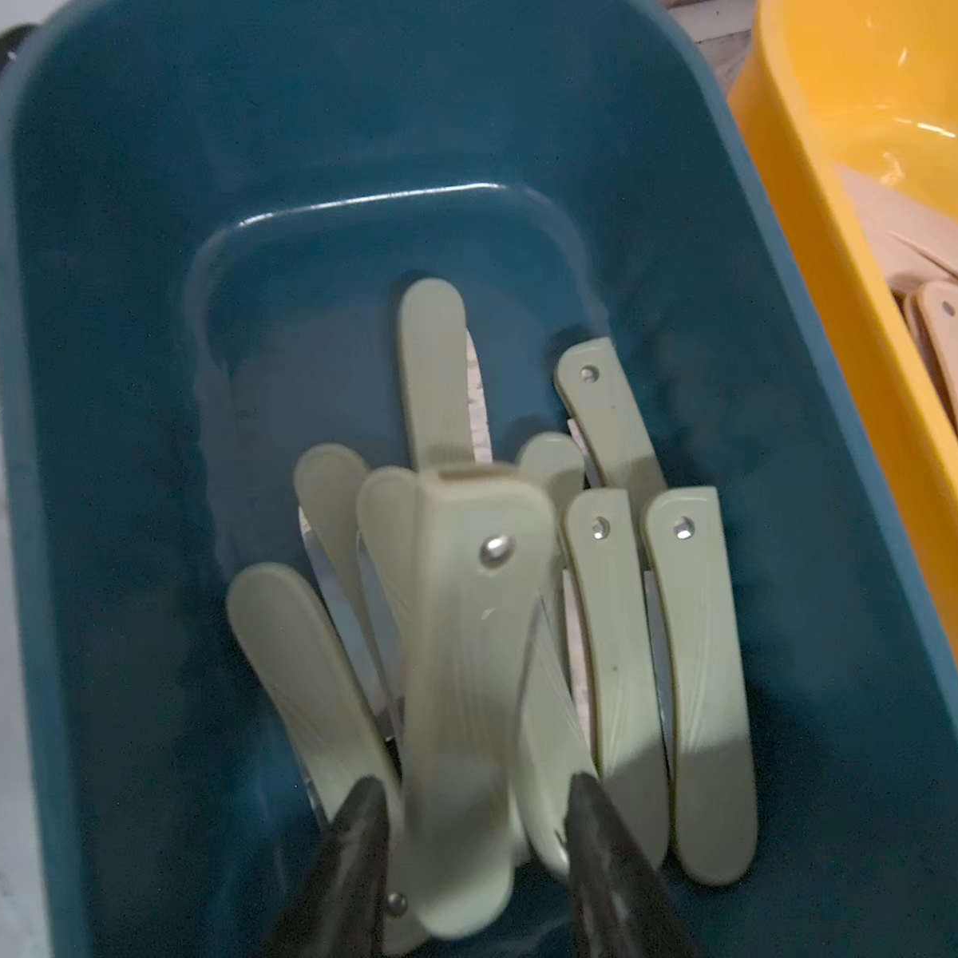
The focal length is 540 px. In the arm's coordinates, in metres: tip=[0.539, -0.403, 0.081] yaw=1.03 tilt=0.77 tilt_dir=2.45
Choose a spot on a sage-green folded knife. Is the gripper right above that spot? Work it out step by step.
Sage-green folded knife: pixel (471, 648)
Spot straight below the gripper: (472, 787)
Error right in the picture ≈ -0.001 m
Error up in the picture ≈ 0.024 m
Picture right, in the arm's axes = (cos(yaw), sin(yaw)) = (cos(1.03), sin(1.03)) = (0.515, 0.857)
Picture up, in the arm's axes = (-sin(yaw), cos(yaw)) = (-0.857, 0.515)
Move = error right · picture right + error up · picture up = -0.001 · (0.515, 0.857) + 0.024 · (-0.857, 0.515) = (-0.021, 0.012) m
Target = tip + move = (0.539, -0.403) + (-0.021, 0.012) = (0.518, -0.391) m
Distance to move = √((-0.021)² + 0.012²) = 0.024 m
Lined up (within 0.02 m)? 0.024 ≥ 0.02, so no
